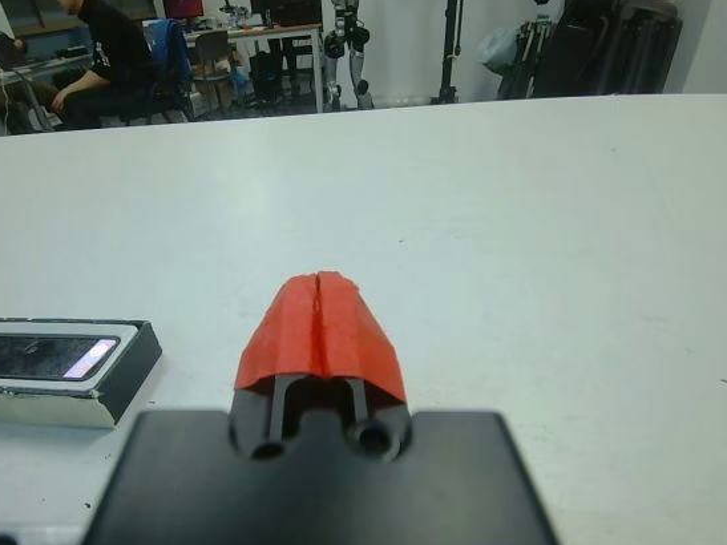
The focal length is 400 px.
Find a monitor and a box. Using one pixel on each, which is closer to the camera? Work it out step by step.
Monitor: at (182, 1), depth: about 324.2 cm
Box: at (93, 400), depth: about 16.0 cm
Compare the depths: 16.0 < 324.2
Closer: box
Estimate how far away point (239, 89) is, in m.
3.358
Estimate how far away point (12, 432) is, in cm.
17.2
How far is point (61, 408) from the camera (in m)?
0.166
